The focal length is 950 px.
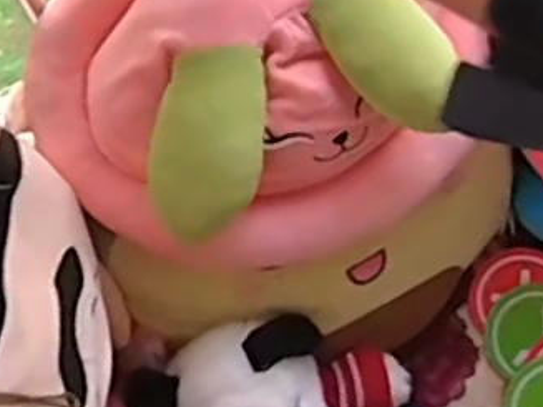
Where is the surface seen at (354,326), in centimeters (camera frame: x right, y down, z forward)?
(7.2, 10.5, 82.8)

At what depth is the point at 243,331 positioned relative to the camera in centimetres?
75.2

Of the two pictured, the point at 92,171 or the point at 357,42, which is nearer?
the point at 357,42

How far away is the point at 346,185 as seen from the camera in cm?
72.9

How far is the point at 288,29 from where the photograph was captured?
64.4cm

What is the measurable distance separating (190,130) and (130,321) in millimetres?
224

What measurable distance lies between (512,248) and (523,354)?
0.10m

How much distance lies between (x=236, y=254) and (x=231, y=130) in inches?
5.17

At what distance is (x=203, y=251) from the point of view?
0.72 metres

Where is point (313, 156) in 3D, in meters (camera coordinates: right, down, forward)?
(0.030, -0.034, 0.685)

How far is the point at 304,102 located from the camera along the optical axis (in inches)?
25.77

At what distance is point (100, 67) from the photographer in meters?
0.68

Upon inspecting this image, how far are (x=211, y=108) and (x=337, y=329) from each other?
27.1 cm

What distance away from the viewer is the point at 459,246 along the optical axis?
2.820ft

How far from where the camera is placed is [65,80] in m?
0.70

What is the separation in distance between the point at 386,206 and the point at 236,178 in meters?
0.17

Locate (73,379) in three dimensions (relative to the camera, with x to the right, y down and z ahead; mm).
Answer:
(-120, 106, 587)

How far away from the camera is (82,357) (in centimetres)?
61.6

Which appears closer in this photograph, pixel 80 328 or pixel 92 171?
pixel 80 328

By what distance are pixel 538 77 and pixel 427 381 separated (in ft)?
1.79
